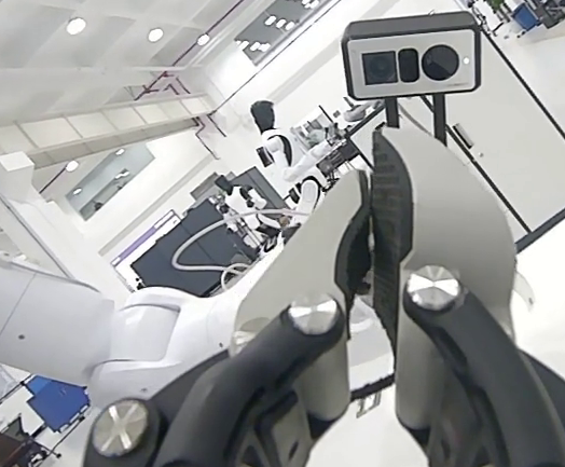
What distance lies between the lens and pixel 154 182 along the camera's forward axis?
6.29 metres

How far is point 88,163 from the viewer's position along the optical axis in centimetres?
647.5

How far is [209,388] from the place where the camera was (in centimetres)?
7.9

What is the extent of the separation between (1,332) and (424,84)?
439 mm

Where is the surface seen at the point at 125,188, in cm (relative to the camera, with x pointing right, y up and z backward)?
(-179.6, 54.6, -641.1)

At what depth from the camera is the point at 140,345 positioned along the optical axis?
51.0 centimetres

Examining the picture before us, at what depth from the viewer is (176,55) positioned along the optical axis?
21.118ft

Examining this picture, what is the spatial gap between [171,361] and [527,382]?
0.45 m

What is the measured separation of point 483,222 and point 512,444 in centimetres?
4.4

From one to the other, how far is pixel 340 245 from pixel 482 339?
1.52 inches

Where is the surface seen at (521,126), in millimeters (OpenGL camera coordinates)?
(917, 396, -1821)

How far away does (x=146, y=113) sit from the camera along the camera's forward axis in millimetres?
6490

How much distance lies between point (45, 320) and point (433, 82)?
422 mm

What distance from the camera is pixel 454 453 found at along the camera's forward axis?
3.30 inches

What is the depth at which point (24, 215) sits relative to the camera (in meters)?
5.41

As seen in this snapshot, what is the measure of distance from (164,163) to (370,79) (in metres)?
6.24

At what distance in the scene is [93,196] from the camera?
257.73 inches

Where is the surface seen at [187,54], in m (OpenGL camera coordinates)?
(-1.131, 2.224, -6.419)
